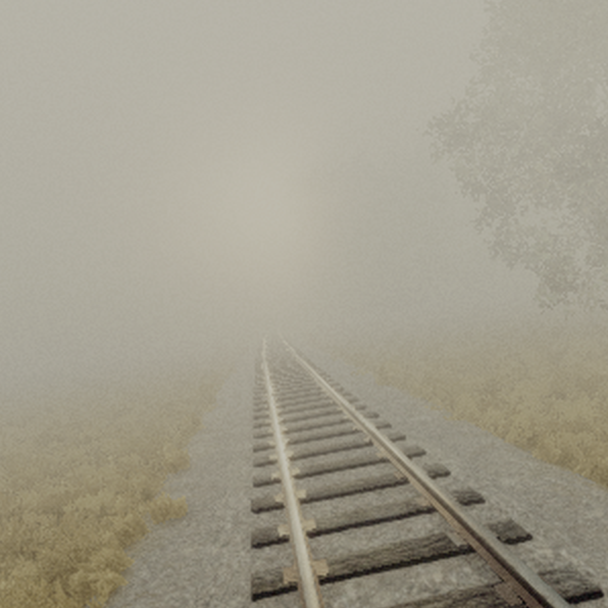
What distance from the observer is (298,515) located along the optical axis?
260 inches

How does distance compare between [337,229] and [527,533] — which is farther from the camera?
[337,229]

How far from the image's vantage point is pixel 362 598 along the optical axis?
4.90 metres

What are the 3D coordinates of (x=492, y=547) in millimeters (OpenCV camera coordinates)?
(1523, 1966, 4892)

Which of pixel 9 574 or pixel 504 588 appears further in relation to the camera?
pixel 9 574

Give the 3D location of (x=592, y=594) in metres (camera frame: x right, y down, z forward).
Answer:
(2.05, 2.06, 4.20)

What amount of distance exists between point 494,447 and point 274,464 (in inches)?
135

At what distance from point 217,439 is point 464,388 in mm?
6031

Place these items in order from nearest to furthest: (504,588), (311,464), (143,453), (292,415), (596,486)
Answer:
(504,588), (596,486), (311,464), (143,453), (292,415)

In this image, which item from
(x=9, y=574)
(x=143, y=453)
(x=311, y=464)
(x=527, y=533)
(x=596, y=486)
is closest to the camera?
(x=527, y=533)

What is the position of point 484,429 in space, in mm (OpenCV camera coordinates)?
(3266, 2284, 11210)

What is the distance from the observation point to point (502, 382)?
50.7 feet

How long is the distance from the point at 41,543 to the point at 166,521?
262 cm

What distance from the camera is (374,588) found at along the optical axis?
16.5 ft

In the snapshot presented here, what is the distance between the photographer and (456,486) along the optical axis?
24.2ft

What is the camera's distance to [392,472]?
27.1 ft

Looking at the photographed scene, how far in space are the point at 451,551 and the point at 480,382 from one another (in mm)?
11451

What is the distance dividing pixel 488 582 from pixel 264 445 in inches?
278

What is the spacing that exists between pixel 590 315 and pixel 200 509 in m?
28.3

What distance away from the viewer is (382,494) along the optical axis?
7.55 m

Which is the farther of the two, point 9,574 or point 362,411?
point 362,411
